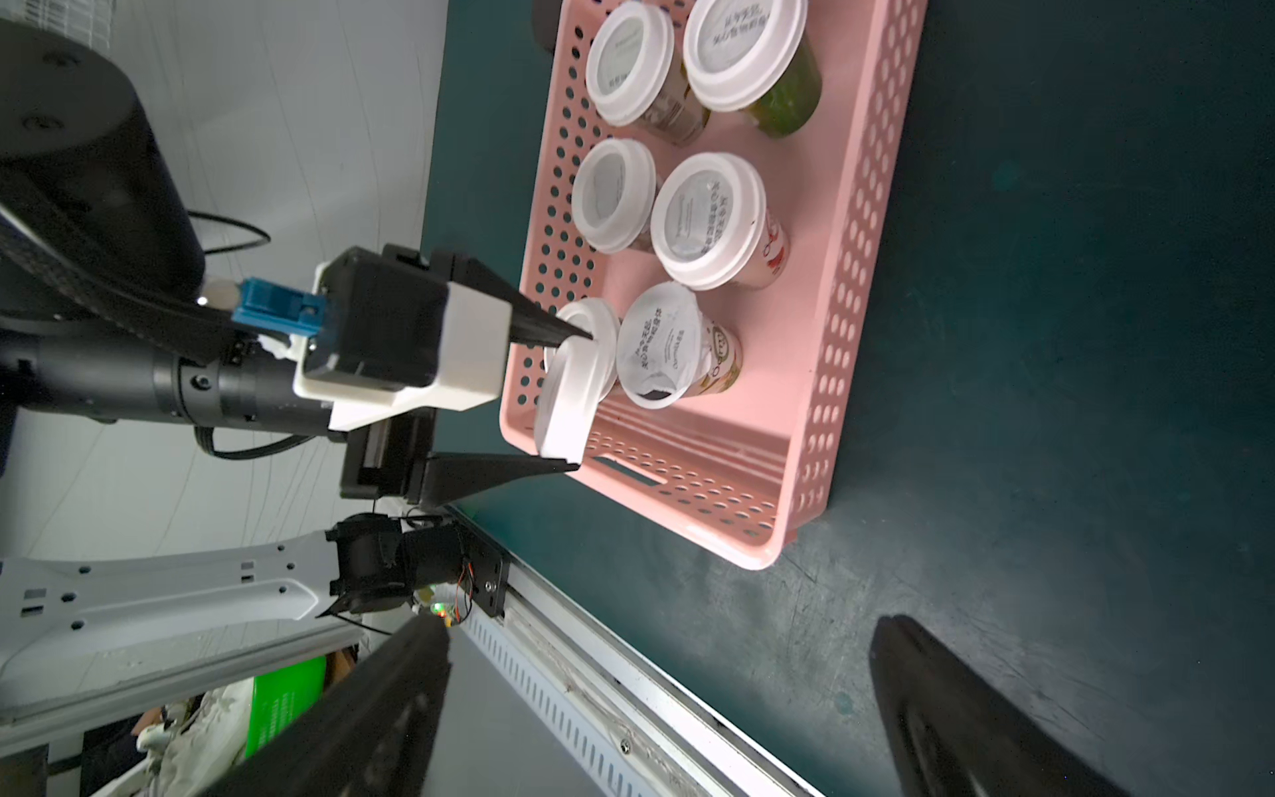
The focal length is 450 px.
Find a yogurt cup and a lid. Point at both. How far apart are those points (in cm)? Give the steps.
Yogurt cup: at (719, 239), depth: about 24.6 cm
Lid: at (741, 40), depth: about 25.7 cm
Offset in the image plane: about 11.1 cm
Depth offset = 25.7 - 24.6 = 1.1 cm
Total distance = sqrt(offset in the image plane^2 + depth offset^2) = sqrt(11.1^2 + 1.1^2) = 11.2 cm
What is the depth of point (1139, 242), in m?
0.20
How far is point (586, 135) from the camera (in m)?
0.37
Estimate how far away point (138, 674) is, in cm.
57.5
